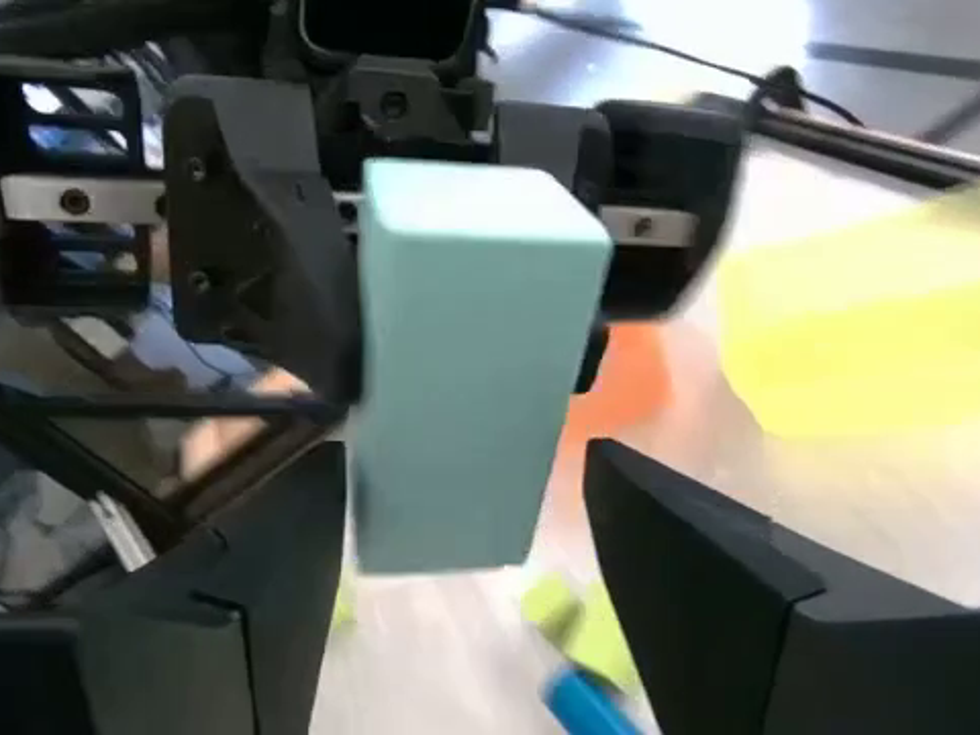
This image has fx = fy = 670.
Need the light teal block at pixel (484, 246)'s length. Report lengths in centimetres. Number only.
7.0
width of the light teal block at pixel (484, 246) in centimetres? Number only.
3.1
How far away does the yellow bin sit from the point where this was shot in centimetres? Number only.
44.0
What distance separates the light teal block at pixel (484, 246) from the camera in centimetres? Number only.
8.7
